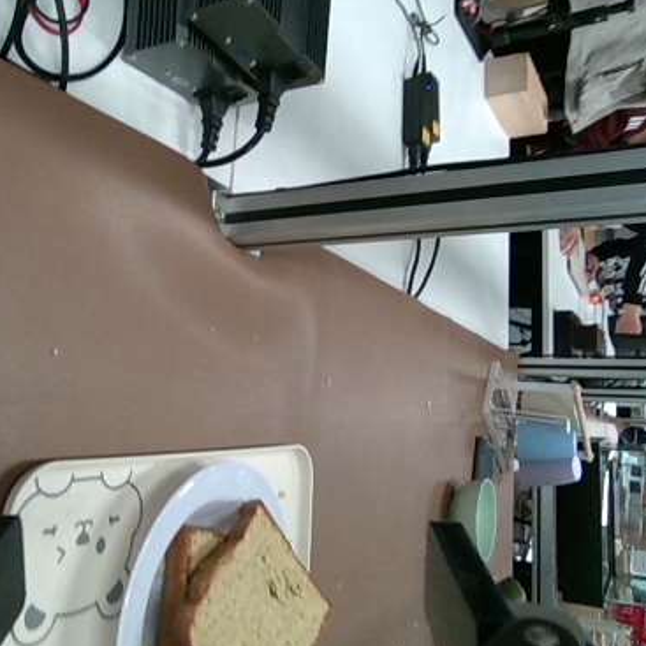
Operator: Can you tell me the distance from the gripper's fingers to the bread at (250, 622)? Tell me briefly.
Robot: 365 millimetres.
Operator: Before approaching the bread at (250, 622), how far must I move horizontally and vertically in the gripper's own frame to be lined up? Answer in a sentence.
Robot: The alignment correction needed for the bread at (250, 622) in the end effector's frame is 4 millimetres to the left and 199 millimetres down.
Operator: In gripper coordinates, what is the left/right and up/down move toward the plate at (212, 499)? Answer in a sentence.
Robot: The sideways and vertical offset from the gripper's axis to the plate at (212, 499) is 35 millimetres to the left and 126 millimetres down.
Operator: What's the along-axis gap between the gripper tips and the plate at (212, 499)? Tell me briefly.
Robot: Approx. 354 millimetres.
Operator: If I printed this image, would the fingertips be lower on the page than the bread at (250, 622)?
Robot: No.
